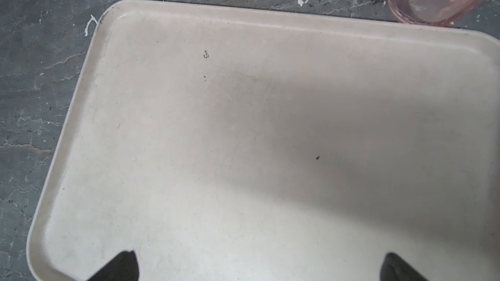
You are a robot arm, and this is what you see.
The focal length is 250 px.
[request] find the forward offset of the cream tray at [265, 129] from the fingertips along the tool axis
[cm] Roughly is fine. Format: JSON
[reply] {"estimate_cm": 13}
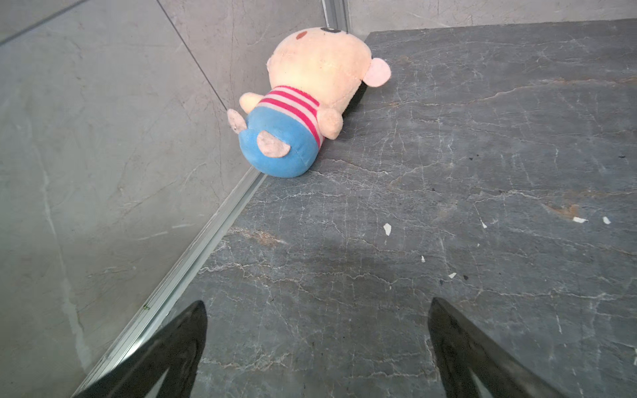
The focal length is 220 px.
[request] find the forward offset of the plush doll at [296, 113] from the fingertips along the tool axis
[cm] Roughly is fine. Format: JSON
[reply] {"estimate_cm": 16}
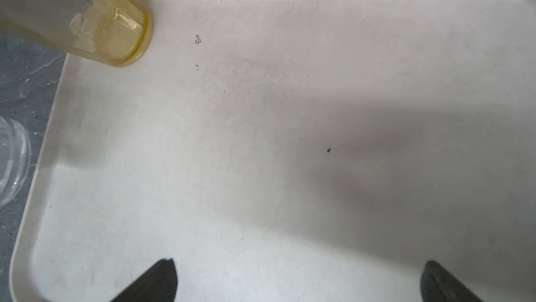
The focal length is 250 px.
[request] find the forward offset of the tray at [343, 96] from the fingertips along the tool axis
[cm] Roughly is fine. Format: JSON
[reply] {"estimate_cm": 10}
